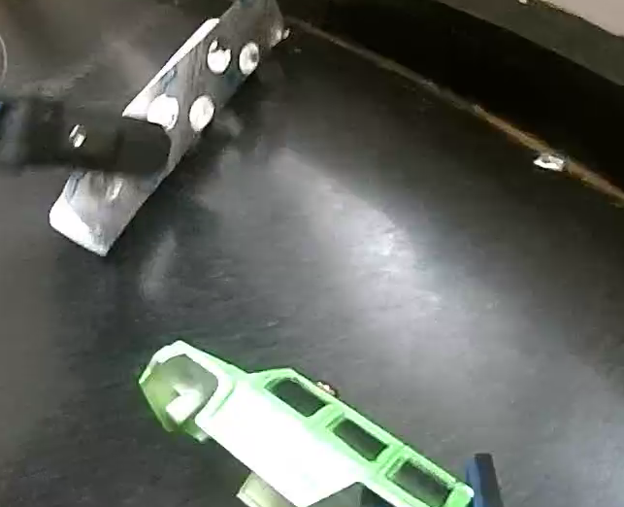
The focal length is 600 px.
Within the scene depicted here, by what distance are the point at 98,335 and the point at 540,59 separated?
0.539ft

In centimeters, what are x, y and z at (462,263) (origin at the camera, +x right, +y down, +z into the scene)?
(4.3, 0.3, 16.8)

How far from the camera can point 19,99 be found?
134 millimetres

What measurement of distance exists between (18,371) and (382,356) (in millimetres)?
133

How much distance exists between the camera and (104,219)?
20.5 centimetres

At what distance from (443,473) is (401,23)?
0.514ft

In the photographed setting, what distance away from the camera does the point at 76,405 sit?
0.594ft

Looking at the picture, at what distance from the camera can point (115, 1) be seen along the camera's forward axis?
0.320 m

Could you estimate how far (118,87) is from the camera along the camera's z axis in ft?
0.873

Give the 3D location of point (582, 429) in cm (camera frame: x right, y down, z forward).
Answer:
(6.7, 4.4, 13.4)

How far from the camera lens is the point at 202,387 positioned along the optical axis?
0.117m

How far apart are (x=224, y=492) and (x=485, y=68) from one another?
15.1 centimetres

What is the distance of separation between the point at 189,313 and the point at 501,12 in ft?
0.438

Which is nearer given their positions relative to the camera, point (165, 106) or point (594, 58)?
point (594, 58)

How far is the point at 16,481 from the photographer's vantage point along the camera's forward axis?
17.3cm

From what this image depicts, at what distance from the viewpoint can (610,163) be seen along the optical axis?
163mm

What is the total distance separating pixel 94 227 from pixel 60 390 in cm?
5.7

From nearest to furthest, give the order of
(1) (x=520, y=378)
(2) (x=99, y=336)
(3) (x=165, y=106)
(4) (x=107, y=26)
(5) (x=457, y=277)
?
1. (1) (x=520, y=378)
2. (5) (x=457, y=277)
3. (2) (x=99, y=336)
4. (3) (x=165, y=106)
5. (4) (x=107, y=26)

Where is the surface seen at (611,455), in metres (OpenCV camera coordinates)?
(0.074, 0.049, 0.128)

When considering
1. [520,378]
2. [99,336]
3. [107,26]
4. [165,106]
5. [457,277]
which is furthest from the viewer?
[107,26]

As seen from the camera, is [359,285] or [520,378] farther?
[359,285]

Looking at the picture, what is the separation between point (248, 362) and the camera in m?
0.171

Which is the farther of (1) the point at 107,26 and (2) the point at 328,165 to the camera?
(1) the point at 107,26
